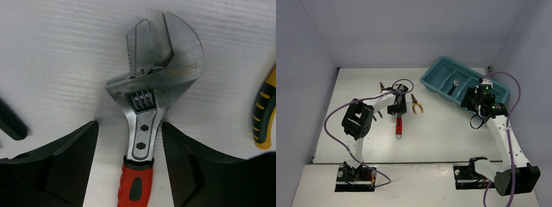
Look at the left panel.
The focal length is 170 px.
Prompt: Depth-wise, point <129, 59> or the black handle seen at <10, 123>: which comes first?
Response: Point <129, 59>

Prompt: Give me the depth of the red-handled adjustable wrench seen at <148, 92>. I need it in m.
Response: 0.116 m

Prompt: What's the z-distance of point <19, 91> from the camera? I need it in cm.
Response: 13.5 cm

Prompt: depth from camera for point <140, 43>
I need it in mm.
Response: 102 mm

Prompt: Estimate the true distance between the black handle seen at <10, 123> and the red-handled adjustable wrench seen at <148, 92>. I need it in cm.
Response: 12.0 cm

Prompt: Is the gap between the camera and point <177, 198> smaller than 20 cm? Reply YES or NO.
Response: YES

